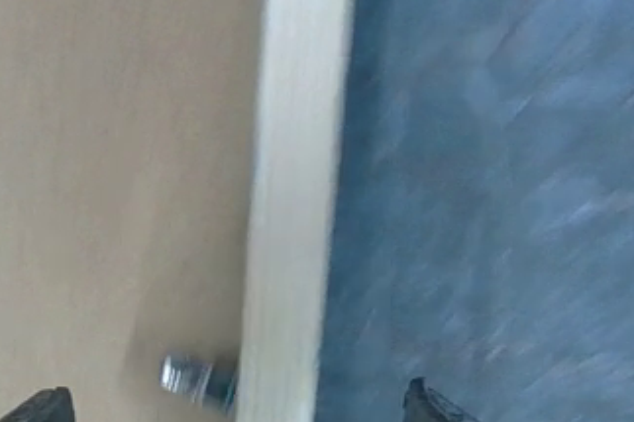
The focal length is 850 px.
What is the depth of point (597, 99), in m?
0.165
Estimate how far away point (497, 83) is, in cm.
16.5
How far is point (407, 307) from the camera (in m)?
0.176
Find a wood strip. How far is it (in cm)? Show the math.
Pixel: (303, 22)
Edges: (246, 304), (323, 311)
Size in the image = sqrt((323 - 246)**2 + (311 - 304)**2) = 77 px
Actual size ~ 1.5 cm
Distance = focal length * actual size / size in the image = 850 * 1.5 / 77 = 16.6 cm
